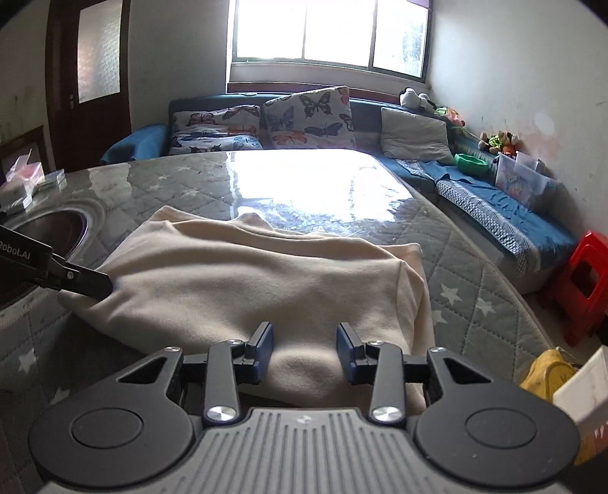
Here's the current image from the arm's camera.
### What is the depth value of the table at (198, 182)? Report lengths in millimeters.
397mm

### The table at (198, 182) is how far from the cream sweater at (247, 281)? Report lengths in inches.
11.5in

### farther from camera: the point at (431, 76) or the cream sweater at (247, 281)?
the point at (431, 76)

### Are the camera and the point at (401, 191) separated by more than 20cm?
yep

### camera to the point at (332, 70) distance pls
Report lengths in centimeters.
224.7cm

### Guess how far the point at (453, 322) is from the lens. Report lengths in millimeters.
201mm

